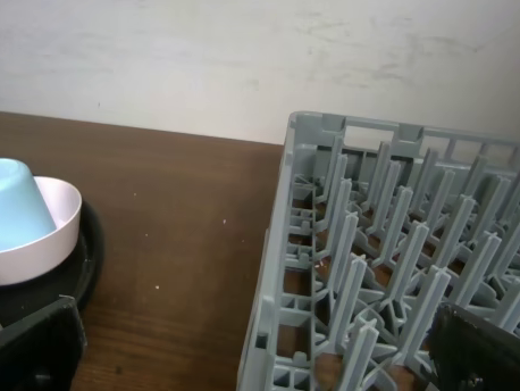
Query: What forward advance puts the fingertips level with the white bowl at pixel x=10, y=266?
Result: Estimated 15.4cm.
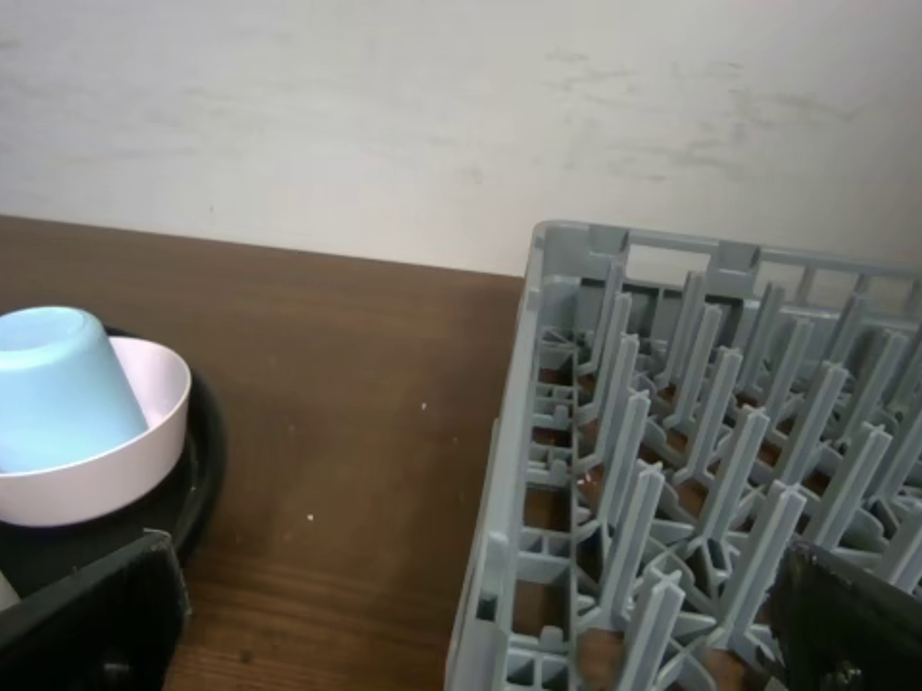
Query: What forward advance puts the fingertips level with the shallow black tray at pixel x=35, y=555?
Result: Estimated 14.7cm.
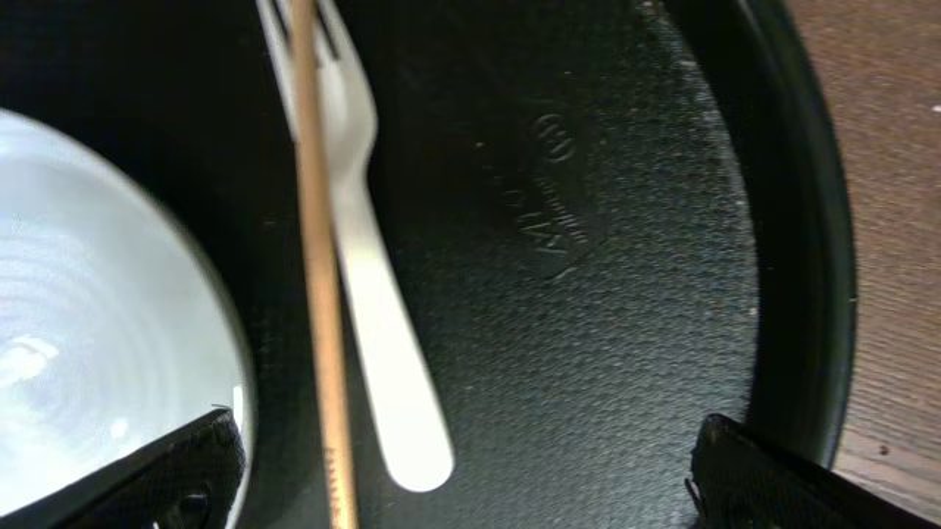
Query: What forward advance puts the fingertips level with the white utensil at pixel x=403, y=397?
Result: Estimated 5.0cm.
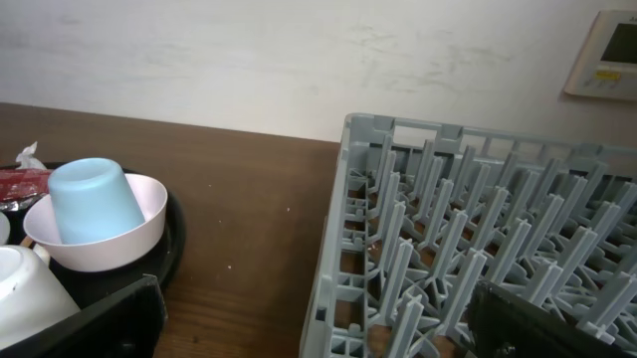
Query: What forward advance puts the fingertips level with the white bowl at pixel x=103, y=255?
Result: Estimated 15.6cm.
